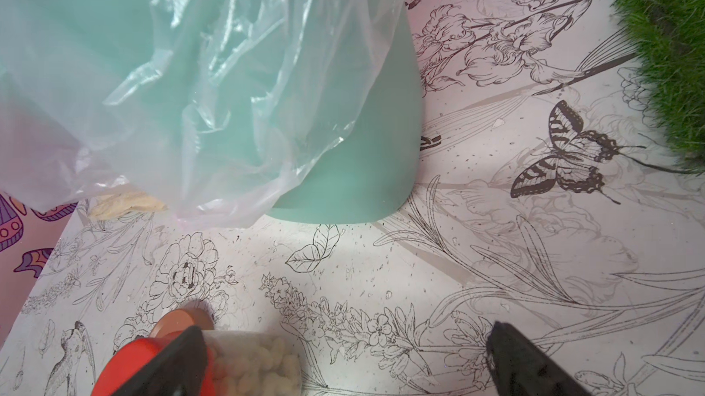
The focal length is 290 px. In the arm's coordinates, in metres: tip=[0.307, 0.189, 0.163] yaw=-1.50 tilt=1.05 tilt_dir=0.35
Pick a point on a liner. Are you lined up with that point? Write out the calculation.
Liner: pixel (141, 57)
Where the gripper would land if lowered straight down: (437, 352)
Gap right in the picture ~ -0.031 m
Gap up in the picture ~ 0.065 m
Picture right, in the arm's axes = (cos(yaw), sin(yaw)) = (cos(-1.50), sin(-1.50)) = (0.071, -0.997)
Picture up, in the arm's axes = (-sin(yaw), cos(yaw)) = (0.997, 0.071)
Move = gap right * picture right + gap up * picture up = -0.031 * (0.071, -0.997) + 0.065 * (0.997, 0.071) = (0.063, 0.036) m
Goal = tip + move = (0.307, 0.189) + (0.063, 0.036) = (0.370, 0.225) m
Length of the move = sqrt(0.063**2 + 0.036**2) = 0.073 m
Lined up (within 0.02 m)? 0.073 >= 0.02, so no
